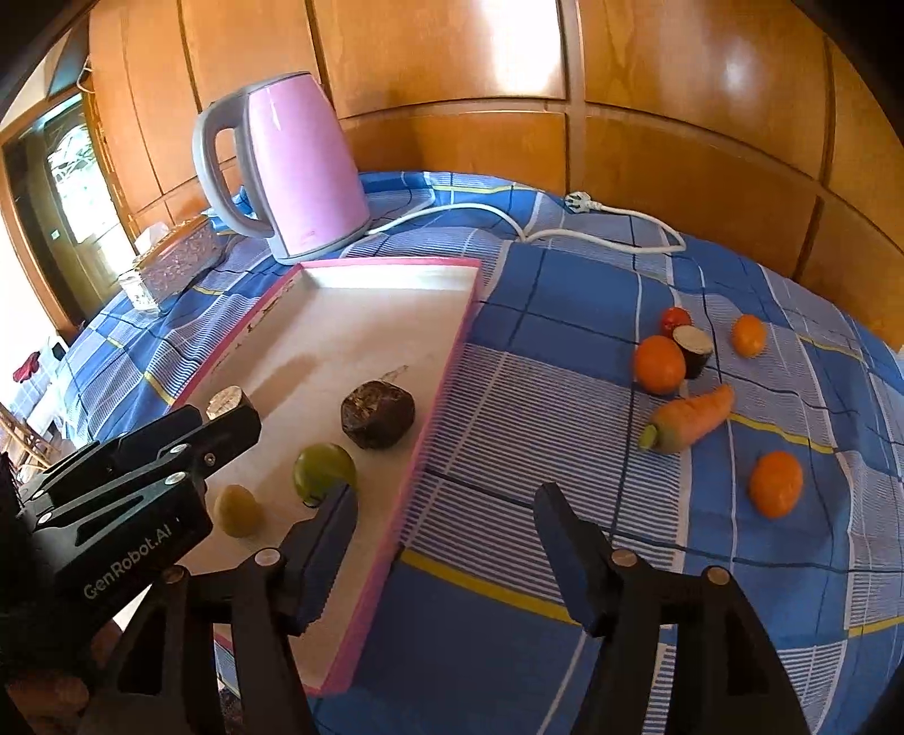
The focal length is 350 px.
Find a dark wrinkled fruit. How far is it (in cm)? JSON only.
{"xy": [378, 411], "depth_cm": 17.7}
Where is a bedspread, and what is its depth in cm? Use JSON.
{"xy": [475, 644], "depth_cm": 12.1}
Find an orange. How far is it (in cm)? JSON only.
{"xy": [660, 368], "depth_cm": 18.7}
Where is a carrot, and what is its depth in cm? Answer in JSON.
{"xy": [679, 422], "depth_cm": 15.6}
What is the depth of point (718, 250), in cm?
31.1
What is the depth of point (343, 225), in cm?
36.3
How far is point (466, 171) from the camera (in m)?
0.432
